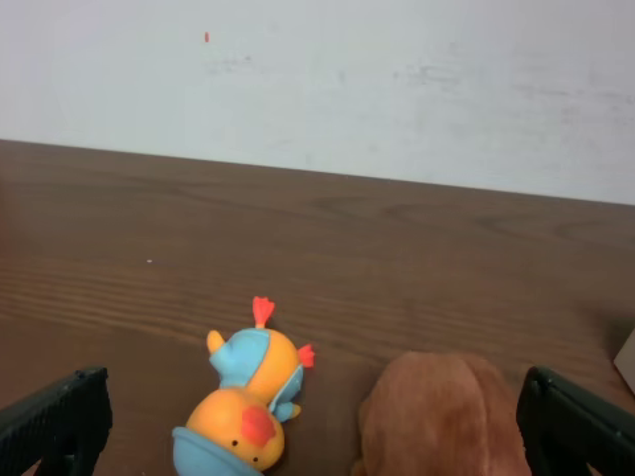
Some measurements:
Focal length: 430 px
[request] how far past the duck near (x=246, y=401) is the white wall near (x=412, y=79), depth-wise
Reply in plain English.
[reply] 30.2 centimetres, approximately.
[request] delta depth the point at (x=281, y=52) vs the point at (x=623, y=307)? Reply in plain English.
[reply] 12.2 centimetres more distance.
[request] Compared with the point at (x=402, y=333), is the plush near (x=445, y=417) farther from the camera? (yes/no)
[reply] No.
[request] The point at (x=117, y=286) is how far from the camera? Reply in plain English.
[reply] The depth is 37.0 centimetres.
